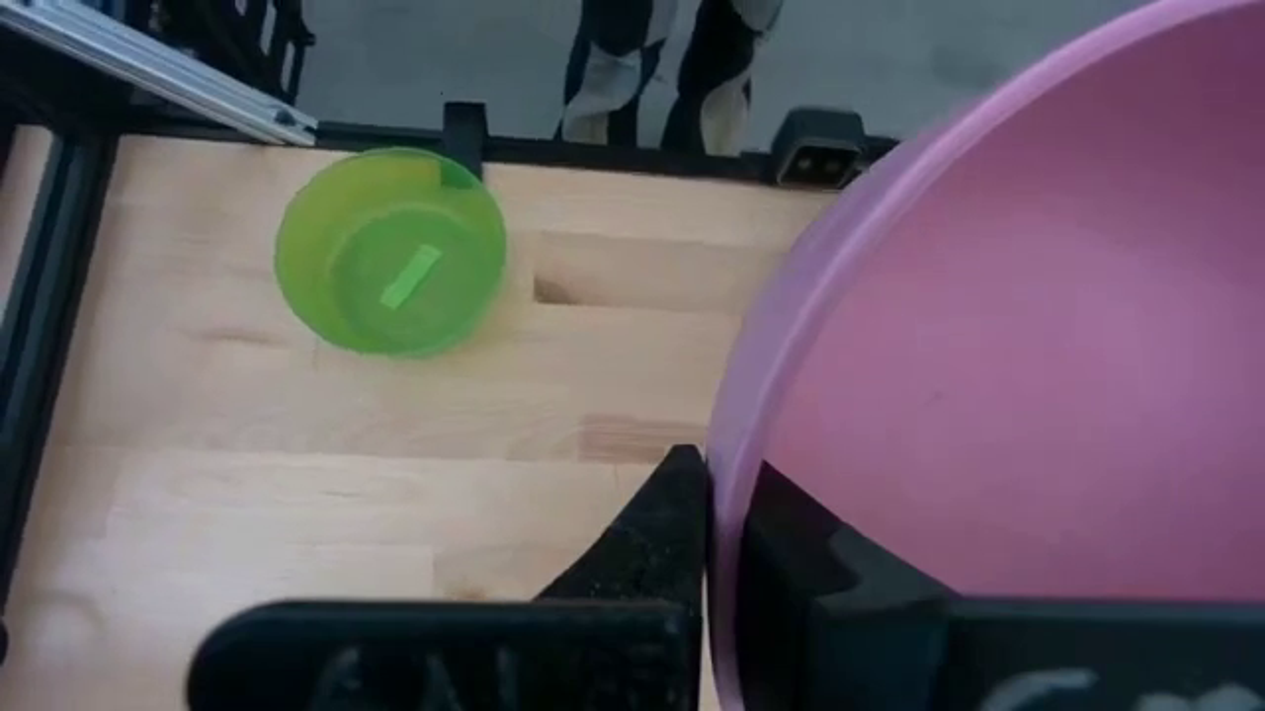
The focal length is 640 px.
<question>Toward the green bowl at (388, 265): must the pink bowl at (995, 378) shift left or right in the frame?</question>
<answer>Left</answer>
<question>Is the green bowl at (388, 265) narrow enough to fit in a gripper that opens to 7 centimeters? Reply YES or NO.</question>
<answer>NO</answer>
<question>To place the pink bowl at (995, 378) at the green bowl at (388, 265), would a person move it down or up in the picture?</question>
<answer>Up</answer>
<question>in terms of distance from the camera, is the pink bowl at (995, 378) farther or closer than the green bowl at (388, 265)?</question>
<answer>Closer</answer>
